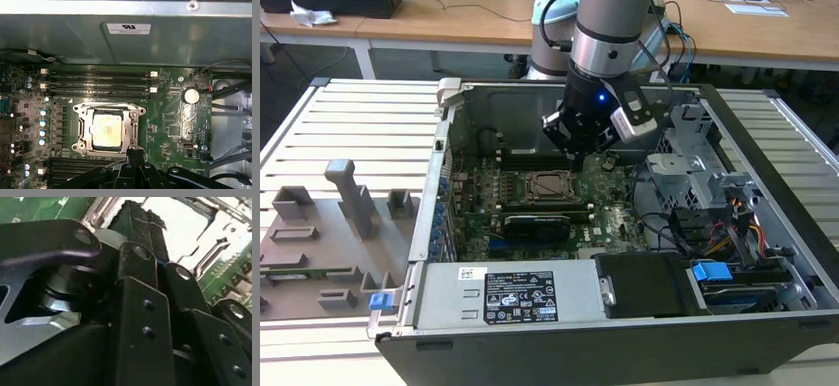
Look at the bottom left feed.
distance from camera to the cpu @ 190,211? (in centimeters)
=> 20.8 centimeters.
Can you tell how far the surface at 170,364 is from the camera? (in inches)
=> 3.1 inches.
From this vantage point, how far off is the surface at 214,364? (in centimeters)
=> 8.5 centimeters.
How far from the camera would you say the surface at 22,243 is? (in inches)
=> 3.7 inches.
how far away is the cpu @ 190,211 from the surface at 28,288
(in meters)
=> 0.129 meters.
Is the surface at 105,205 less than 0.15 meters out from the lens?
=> No.
